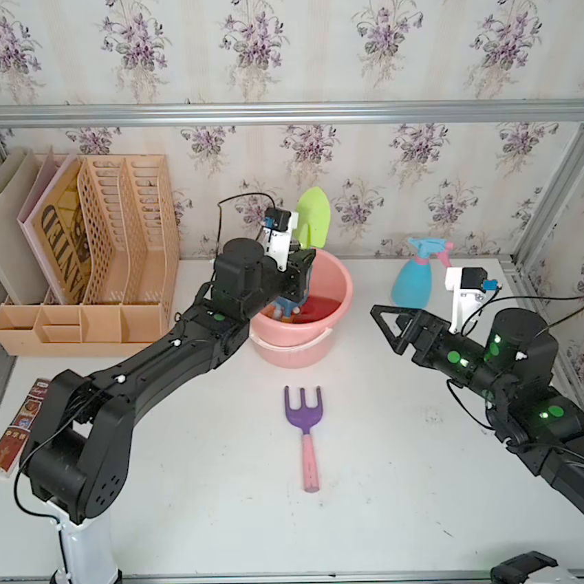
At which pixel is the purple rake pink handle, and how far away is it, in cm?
(306, 415), 95.4 cm
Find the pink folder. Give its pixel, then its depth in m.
(52, 172), 0.950 m
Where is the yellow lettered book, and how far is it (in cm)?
(55, 226), 94.9 cm
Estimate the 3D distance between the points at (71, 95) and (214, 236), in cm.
43.0
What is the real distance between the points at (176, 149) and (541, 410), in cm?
83.4
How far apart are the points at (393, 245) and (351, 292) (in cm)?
38.3
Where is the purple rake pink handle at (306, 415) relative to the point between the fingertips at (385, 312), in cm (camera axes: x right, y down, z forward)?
-9.8, 19.9, 22.0
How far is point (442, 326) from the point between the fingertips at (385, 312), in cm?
11.2
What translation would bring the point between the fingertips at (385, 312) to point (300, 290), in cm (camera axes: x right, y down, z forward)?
-12.2, -3.3, 3.8
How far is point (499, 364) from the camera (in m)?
0.578
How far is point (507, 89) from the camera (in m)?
0.965
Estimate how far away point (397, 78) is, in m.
0.947
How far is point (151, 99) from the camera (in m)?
0.977
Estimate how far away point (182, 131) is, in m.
1.030
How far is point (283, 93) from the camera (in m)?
0.974
